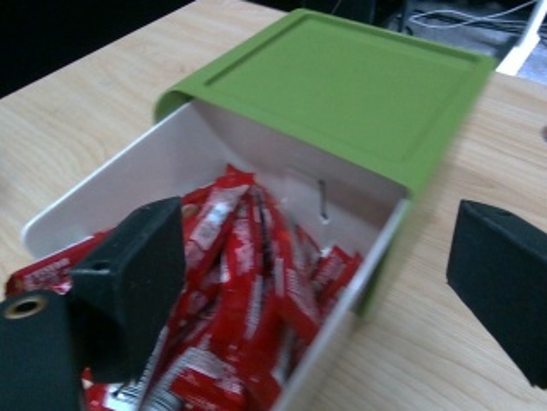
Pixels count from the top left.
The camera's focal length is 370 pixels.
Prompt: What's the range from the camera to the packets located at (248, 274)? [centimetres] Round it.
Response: The camera is 17 centimetres from the packets located at (248, 274).

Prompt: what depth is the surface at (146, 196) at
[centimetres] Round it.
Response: Maybe 22 centimetres.

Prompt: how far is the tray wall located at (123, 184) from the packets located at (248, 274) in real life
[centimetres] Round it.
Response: It's about 9 centimetres.

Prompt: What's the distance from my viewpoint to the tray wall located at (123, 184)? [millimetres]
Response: Maybe 200 millimetres.

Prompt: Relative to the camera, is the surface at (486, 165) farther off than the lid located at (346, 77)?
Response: Yes.

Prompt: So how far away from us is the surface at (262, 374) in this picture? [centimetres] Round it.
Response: Around 14 centimetres.

